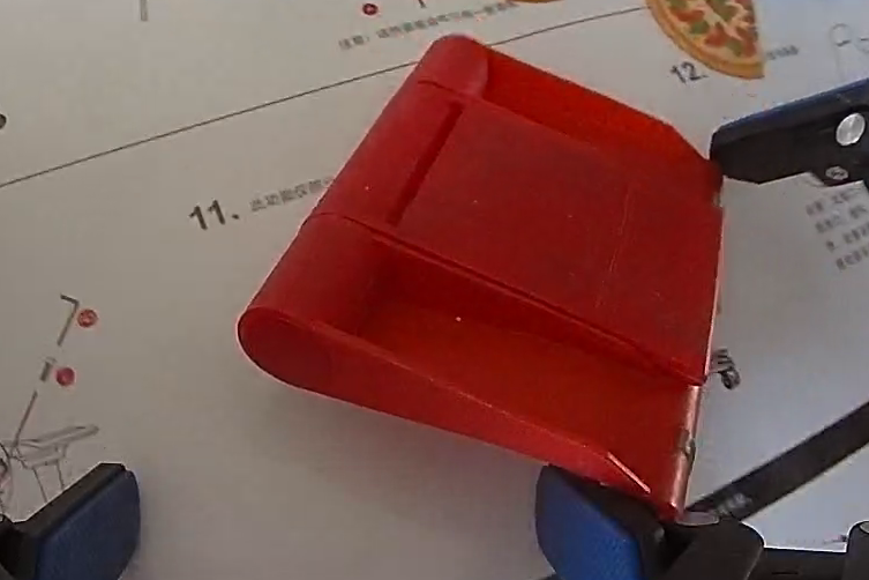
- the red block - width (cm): 7.4
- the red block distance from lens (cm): 14.7
